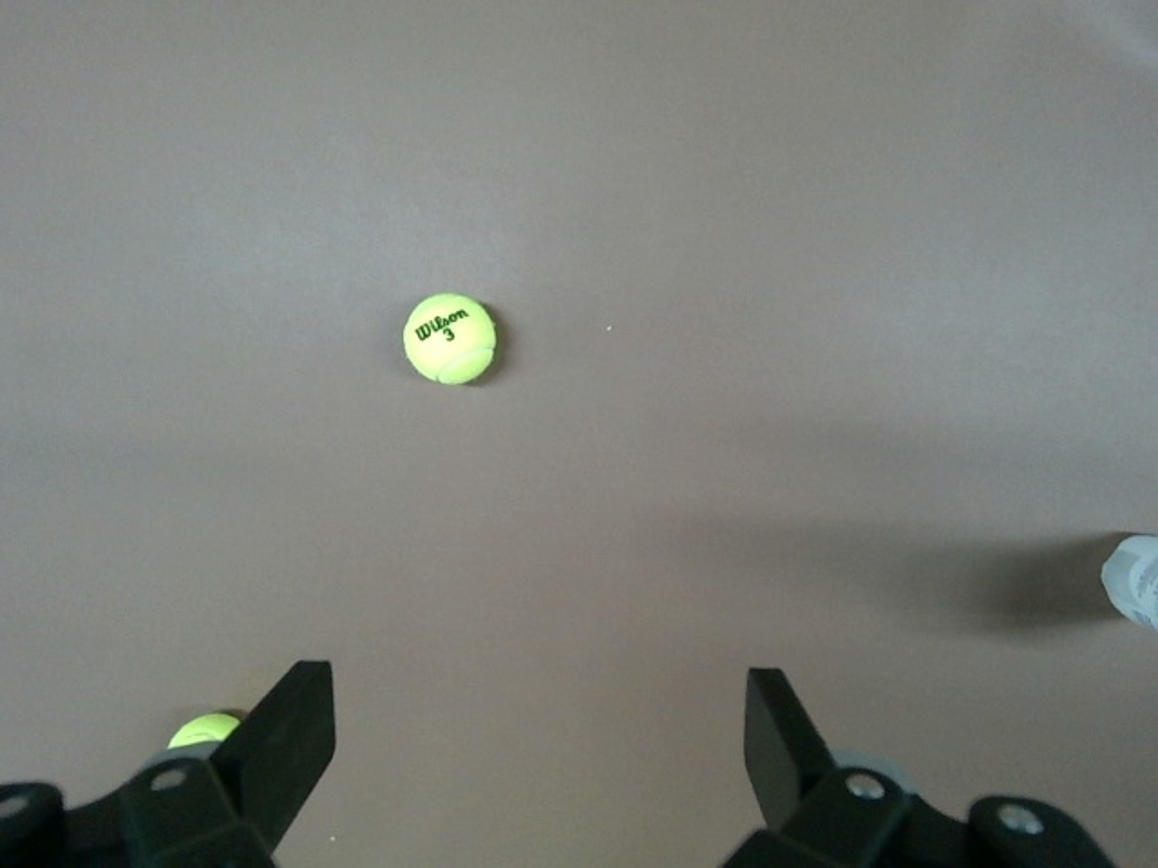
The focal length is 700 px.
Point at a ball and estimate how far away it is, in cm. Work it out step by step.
Pixel: (447, 339)
Edge pixels: (449, 293), (449, 384)
Size in pixels = 384 - 293 = 91 px
Physical size ≈ 6.8 cm
Distance = focal length · physical size / size in pixels = 700 · 6.8 / 91 = 52.3 cm
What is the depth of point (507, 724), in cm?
62.1
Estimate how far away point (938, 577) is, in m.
0.585
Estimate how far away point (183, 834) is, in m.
0.089
